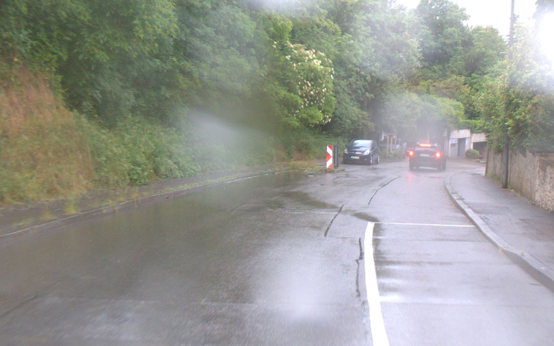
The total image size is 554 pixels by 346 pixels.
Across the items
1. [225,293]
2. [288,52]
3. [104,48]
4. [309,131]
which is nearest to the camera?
[225,293]

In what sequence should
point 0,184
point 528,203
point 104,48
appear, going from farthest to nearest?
point 104,48, point 528,203, point 0,184

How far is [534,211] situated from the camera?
44.6 ft

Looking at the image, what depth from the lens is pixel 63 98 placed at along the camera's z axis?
1721cm

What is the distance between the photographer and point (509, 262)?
892cm

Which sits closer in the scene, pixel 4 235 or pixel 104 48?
pixel 4 235

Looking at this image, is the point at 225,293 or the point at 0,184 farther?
the point at 0,184

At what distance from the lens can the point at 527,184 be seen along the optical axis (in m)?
17.0

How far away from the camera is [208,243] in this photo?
10.1 metres

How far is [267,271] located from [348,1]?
189 feet

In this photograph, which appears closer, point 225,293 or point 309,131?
point 225,293

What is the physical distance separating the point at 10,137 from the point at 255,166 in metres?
16.5

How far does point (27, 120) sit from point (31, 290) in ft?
11.8

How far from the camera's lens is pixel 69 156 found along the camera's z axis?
630 inches

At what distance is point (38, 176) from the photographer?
45.8ft

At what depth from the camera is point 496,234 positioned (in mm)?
10889

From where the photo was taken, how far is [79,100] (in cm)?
1879

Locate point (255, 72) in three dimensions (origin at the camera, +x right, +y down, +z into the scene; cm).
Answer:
(-99, -431, 3091)

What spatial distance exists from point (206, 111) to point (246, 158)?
267 centimetres

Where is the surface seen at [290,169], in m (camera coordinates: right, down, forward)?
(0.60, -0.14, 30.71)

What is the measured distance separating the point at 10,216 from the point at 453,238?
23.8 ft

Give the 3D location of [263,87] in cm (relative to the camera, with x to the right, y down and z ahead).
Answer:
(-63, -378, 3157)

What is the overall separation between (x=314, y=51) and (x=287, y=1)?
4.41 metres
